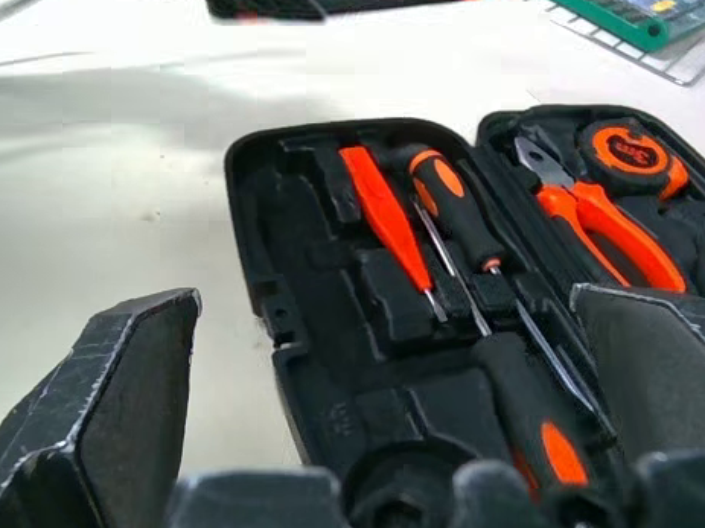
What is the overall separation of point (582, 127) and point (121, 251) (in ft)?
0.897

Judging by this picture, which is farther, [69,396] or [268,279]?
[268,279]

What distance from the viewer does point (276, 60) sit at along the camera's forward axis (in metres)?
0.399

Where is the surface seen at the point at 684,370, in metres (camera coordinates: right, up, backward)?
(0.039, -0.012, -0.069)

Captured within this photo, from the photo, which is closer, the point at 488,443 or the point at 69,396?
the point at 69,396

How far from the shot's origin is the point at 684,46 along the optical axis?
1.726 feet

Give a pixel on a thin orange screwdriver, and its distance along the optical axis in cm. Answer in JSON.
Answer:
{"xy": [385, 218], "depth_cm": 28.3}

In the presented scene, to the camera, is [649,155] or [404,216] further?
[649,155]

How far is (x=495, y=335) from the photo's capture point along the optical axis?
0.795ft

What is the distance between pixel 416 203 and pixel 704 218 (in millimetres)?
153

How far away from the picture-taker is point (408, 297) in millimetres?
255

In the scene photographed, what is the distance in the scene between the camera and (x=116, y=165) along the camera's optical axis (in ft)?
1.021

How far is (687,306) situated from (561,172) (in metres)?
0.271

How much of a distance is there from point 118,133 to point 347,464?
0.743 ft

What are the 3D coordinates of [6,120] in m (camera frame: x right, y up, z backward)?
(-0.185, 0.077, -0.322)

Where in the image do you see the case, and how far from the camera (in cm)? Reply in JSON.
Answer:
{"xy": [311, 324], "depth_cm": 24.3}

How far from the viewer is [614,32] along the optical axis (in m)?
0.501

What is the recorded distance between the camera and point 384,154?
0.318m

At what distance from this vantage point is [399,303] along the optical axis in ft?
0.826
